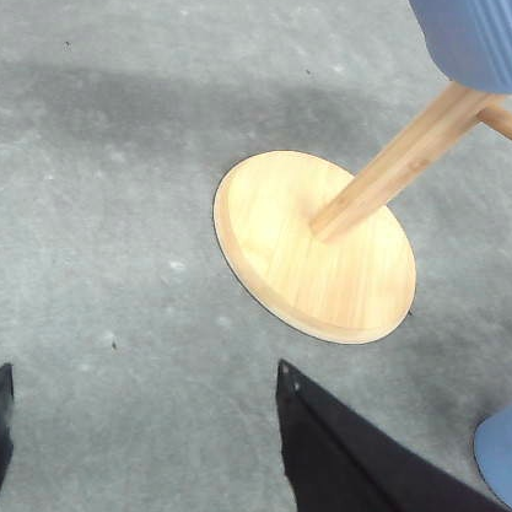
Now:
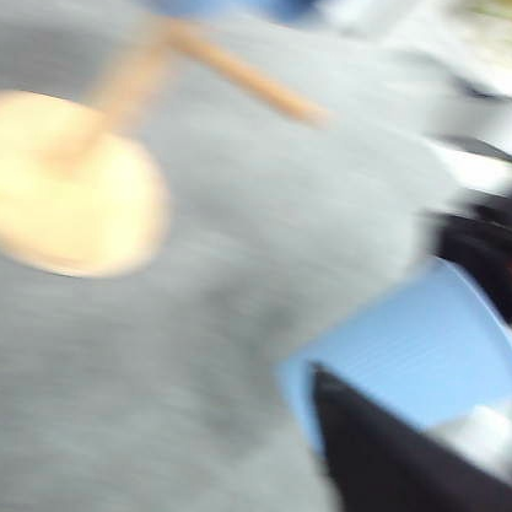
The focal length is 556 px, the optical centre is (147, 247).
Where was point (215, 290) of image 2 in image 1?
[473, 385]
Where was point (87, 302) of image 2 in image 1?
[333, 368]
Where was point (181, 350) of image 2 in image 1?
[427, 442]
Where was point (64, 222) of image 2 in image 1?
[320, 284]
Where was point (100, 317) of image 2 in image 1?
[344, 386]
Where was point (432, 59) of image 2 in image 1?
out of view
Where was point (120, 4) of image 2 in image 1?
[397, 70]
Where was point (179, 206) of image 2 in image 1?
[440, 286]
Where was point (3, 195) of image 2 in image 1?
[267, 250]
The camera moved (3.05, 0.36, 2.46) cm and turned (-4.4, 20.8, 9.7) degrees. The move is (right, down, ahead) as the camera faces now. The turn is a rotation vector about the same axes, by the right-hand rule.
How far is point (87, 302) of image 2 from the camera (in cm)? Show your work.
In image 1: (333, 368)
Lens distortion: small
With the camera's turn undone = (333, 368) rotated by (4.4, -20.8, -9.7) degrees = (137, 304)
Disparity in x = 137 − 87 = 50 px
Pixels from centre = 137 − 147 = -10 px
Depth = (focal length × move right − pixels from centre × move ahead) / disparity = (556 × 3.05 − (-10) × 2.46) / 50 = (1695.8 − (-24.6)) / 50 = 1720.4 / 50 = 34.4 cm
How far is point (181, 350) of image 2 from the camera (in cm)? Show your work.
In image 1: (427, 442)
Lens distortion: small
With the camera's turn undone = (427, 442) rotated by (4.4, -20.8, -9.7) degrees = (223, 349)
Disparity in x = 223 − 181 = 42 px
Pixels from centre = 223 − 147 = 76 px
Depth = (focal length × move right − pixels from centre × move ahead) / disparity = (556 × 3.05 − 76 × 2.46) / 42 = (1695.8 − 186.96) / 42 = 1508.84 / 42 = 35.9 cm
